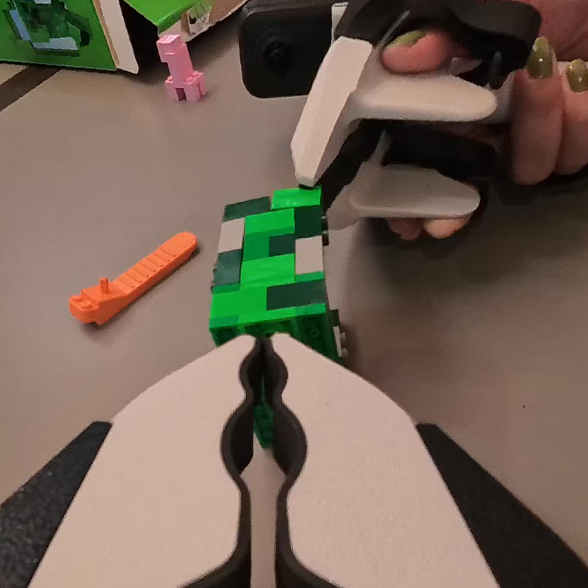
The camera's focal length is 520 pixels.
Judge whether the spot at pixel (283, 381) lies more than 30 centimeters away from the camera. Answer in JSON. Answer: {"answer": false}
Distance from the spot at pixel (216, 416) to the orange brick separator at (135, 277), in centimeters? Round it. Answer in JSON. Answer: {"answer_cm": 18}
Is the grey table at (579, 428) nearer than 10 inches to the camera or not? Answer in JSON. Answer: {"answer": true}
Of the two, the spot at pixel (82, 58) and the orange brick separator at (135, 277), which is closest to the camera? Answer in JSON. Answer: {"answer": "orange brick separator at (135, 277)"}
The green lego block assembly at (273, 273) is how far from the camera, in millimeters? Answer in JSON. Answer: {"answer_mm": 148}
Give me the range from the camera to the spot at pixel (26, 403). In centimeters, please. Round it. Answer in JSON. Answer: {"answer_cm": 21}
